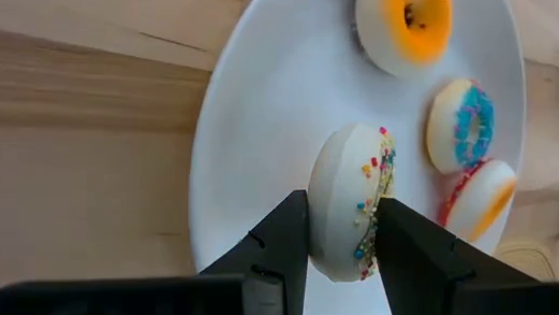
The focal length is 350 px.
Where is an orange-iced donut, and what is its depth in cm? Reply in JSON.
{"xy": [402, 13], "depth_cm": 12.9}
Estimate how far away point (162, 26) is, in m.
0.101
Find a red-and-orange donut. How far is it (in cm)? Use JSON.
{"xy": [480, 200], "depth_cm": 17.2}
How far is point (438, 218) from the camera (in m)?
0.196
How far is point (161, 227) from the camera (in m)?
0.111
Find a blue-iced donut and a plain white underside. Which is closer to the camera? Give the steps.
Blue-iced donut: pixel (460, 127), depth: about 16.5 cm
Plain white underside: pixel (326, 194), depth: about 9.2 cm
Comparison: 9.2 < 16.5
Closer to the camera: plain white underside
